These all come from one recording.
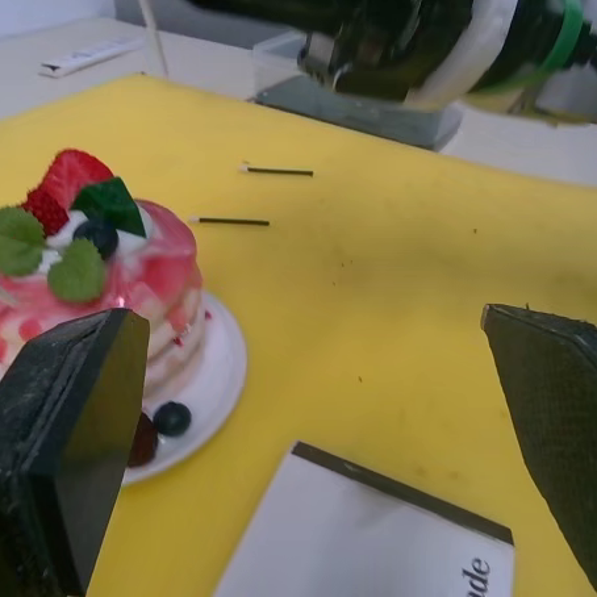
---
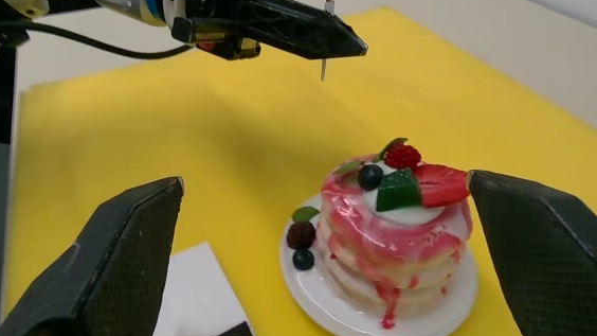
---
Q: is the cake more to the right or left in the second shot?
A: right
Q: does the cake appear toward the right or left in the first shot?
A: left
